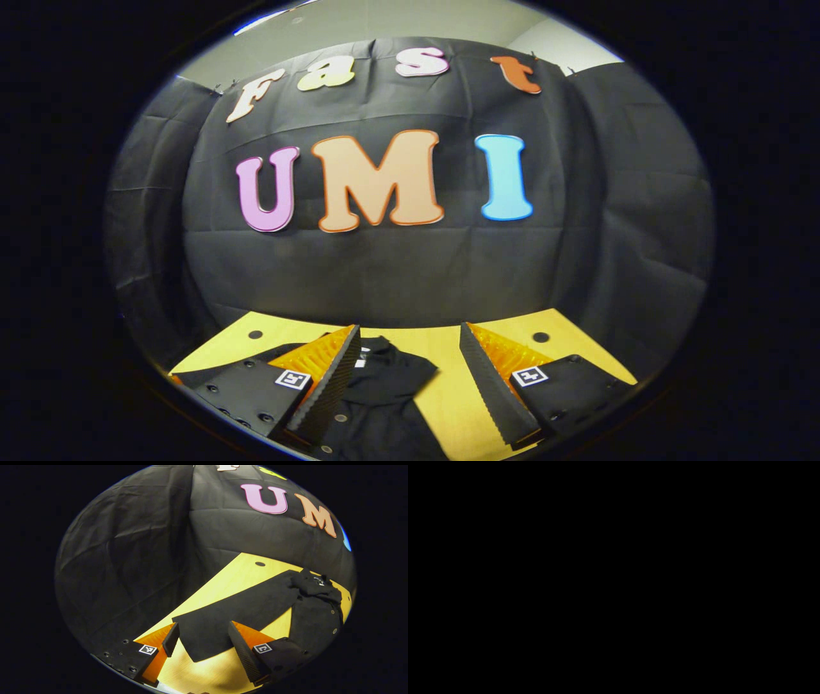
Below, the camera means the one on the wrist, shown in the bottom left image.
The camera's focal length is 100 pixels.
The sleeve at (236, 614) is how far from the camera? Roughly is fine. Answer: ~0.19 meters
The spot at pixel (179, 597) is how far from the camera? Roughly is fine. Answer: ~0.65 meters
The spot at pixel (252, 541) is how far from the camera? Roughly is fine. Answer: ~0.53 meters
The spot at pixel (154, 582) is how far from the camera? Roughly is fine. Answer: ~0.47 meters
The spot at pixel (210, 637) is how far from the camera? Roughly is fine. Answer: ~0.15 meters
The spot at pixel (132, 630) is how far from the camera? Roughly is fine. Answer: ~0.36 meters
